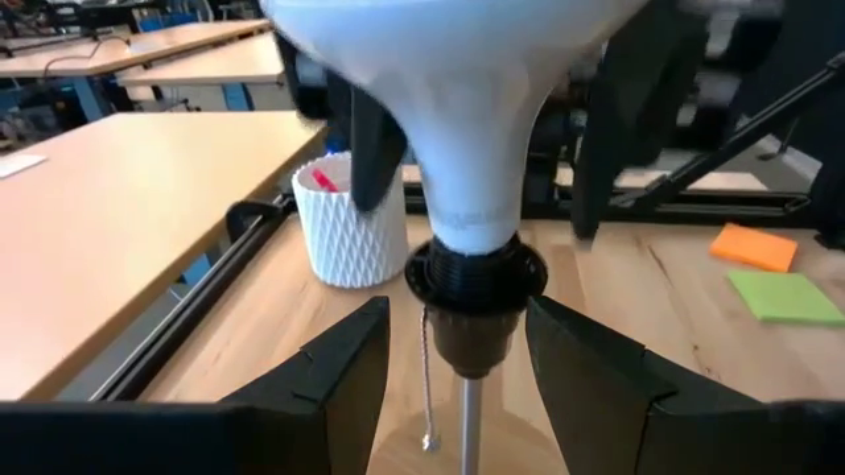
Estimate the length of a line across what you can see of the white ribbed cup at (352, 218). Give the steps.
Real size ≈ 15.7 cm
Opposite edges: (343, 153), (362, 287)
Size in the image = √((362 − 343)² + (287 − 153)²) = 135 px
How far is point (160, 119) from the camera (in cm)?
118.8
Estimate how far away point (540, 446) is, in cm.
32.0
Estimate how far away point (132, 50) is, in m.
2.117
